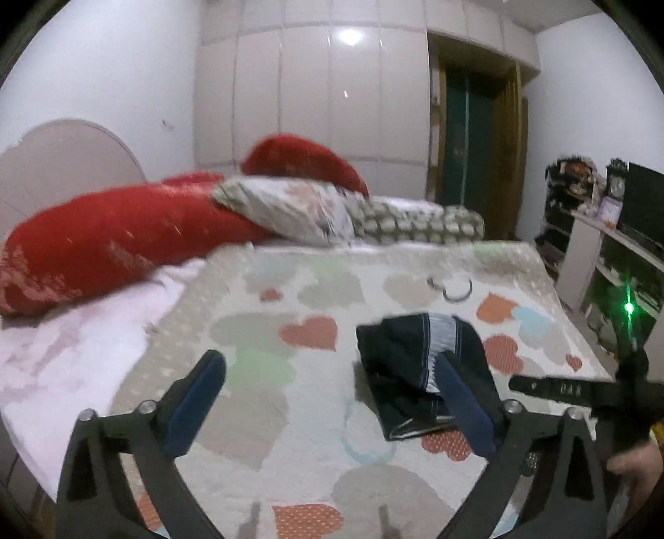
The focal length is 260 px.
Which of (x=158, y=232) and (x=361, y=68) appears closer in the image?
(x=158, y=232)

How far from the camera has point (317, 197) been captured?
76.3cm

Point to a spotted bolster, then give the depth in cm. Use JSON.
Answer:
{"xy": [415, 224], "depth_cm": 71.1}

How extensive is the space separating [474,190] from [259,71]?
2782 millimetres

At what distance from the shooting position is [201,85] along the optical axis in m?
1.61

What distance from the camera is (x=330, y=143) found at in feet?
6.21

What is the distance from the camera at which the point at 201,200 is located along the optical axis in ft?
1.99

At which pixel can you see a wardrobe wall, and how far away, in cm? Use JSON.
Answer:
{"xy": [311, 95], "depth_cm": 170.1}

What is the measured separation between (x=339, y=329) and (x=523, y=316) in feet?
1.15

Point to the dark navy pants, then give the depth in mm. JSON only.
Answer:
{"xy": [419, 365], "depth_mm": 241}

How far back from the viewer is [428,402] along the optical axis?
221 mm

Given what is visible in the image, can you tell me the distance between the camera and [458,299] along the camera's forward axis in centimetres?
45.5

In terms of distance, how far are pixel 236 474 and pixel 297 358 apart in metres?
0.18

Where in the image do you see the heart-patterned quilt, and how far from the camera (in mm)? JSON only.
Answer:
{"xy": [290, 414], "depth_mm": 251}

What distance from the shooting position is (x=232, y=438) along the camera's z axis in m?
0.22

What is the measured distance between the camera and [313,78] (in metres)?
1.62

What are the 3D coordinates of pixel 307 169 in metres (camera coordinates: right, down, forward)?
(-0.075, -0.364, 0.796)

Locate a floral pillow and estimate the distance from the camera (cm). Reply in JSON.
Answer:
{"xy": [290, 207], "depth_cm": 67.1}

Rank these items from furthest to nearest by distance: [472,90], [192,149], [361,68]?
1. [472,90]
2. [192,149]
3. [361,68]

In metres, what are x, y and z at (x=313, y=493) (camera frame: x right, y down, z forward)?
(-0.014, 0.194, 0.169)

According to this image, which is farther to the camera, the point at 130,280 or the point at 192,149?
the point at 192,149

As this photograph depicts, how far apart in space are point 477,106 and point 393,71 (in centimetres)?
153.3
